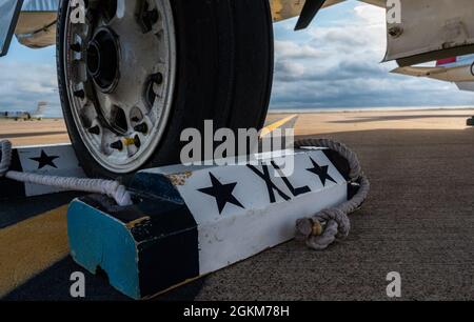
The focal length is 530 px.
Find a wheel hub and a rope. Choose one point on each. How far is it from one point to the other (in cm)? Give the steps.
Wheel hub: at (103, 59), depth ≈ 93.6 cm
Rope: at (338, 215), depth ≈ 76.5 cm
Offset across the image ≈ 46.4 cm
Depth offset = 93.6 − 76.5 = 17.1 cm
Straight-line distance = √(offset across the image² + depth offset²) = √(46.4² + 17.1²) = 49.5 cm
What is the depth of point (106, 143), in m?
1.01
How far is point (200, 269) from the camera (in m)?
0.65
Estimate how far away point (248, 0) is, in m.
0.84
